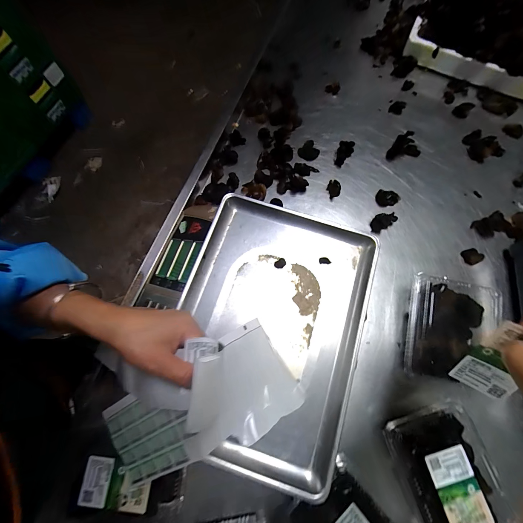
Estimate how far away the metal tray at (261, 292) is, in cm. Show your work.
Opposite edges: (293, 212), (237, 475)
Real size ≈ 36.4 cm
Apparent size = sqrt((293 - 237)^2 + (475 - 212)^2) = 269 px
Focal length ≈ 260 px
Depth = focal length * real size / apparent size = 260 * 36.4 / 269 = 35.2 cm
